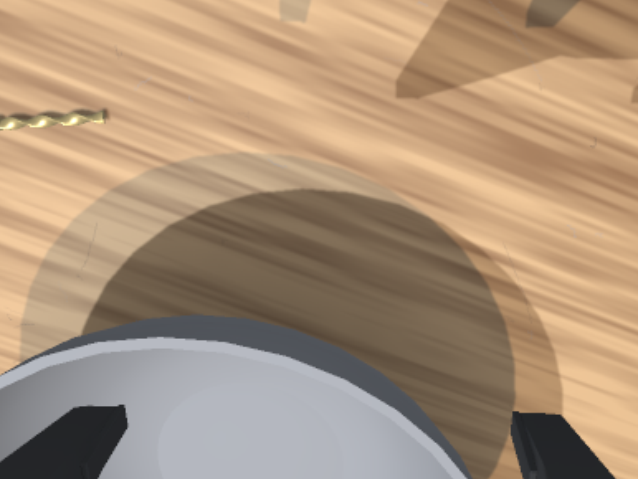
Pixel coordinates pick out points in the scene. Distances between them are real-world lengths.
Query: Measure how far the point at column 190, row 129 and the point at column 496, row 75 are from each other. Reply in plain English.
Result: Between the point at column 190, row 129 and the point at column 496, row 75, the distance is 9.6 cm.
Query: Say the depth of the point at column 503, row 128. Reply in plain English.
Result: From the lens, the point at column 503, row 128 is about 21.3 cm away.
Query: What's the depth to the point at column 504, row 369? Reply in plain English.
Result: From the lens, the point at column 504, row 369 is about 24.0 cm away.
Query: For this image, determine the depth of the point at column 461, row 387. Reply in plain English.
Result: The point at column 461, row 387 lies at roughly 24.4 cm from the camera.
Query: How far would I have to move to get from the point at column 503, row 128 to the point at column 504, row 369 in a straight line? Reply in plain English.
Result: The point at column 503, row 128 and the point at column 504, row 369 sit about 8.6 cm from each other.
Query: How much distance separates the camera from the point at column 567, row 359? Reply in plain English.
Result: Seen from the camera, the point at column 567, row 359 lies at a depth of 23.6 cm.
Query: Give me the depth of the point at column 230, row 14. Reply in plain English.
Result: Measured from the camera, the point at column 230, row 14 is 21.2 cm away.
